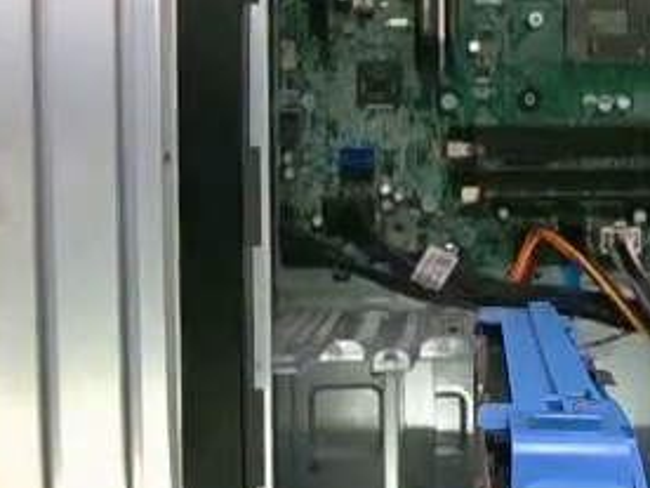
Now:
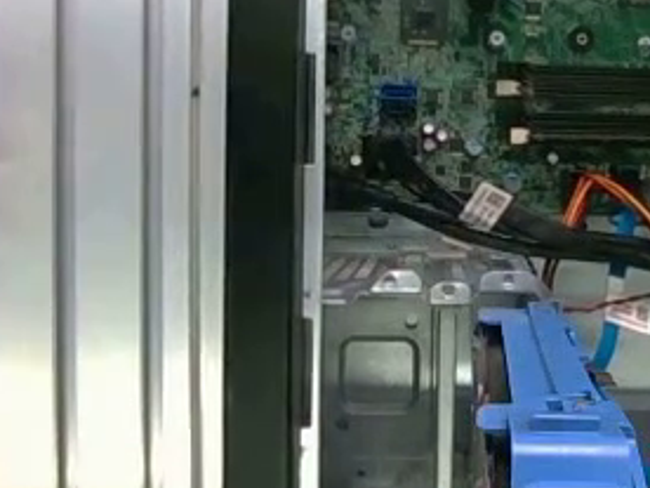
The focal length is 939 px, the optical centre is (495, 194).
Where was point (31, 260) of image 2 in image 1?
[15, 321]
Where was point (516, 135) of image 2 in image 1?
[467, 194]
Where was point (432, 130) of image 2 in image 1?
[389, 191]
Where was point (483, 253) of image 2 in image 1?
[436, 308]
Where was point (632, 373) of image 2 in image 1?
hidden
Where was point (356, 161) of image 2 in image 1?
[318, 221]
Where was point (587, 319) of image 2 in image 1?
hidden
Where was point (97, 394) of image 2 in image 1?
[80, 446]
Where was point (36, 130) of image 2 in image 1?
[17, 198]
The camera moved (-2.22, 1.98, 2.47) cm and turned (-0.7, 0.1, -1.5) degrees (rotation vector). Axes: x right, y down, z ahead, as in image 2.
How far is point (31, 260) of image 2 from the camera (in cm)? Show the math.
Match in image 1: (15, 321)
Lens distortion: small
Without the rotation = (15, 321) rotated by (0.7, -0.1, 1.5) degrees = (11, 297)
Parallax in y = 297 - 260 = 37 px
Pixels from centre = 297 - 194 = 103 px
Depth = (focal length * move down - pixels from centre * move ahead) / parallax = (939 * 1.98 - 103 * 2.47) / 37 = (1859.22 - 254.41) / 37 = 1604.81 / 37 = 43.4 cm
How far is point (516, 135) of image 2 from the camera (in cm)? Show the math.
Match in image 1: (467, 194)
Lens distortion: small
Without the rotation = (467, 194) rotated by (0.7, -0.1, 1.5) degrees = (466, 182)
Parallax in x = 466 - 516 = -50 px
Pixels from centre = 466 - 495 = -29 px
Depth = (focal length * move right - pixels from centre * move ahead) / parallax = (939 * (-2.22) - (-29) * 2.47) / (-50) = (-2084.58 - (-71.63)) / (-50) = -2012.95 / (-50) = 40.3 cm
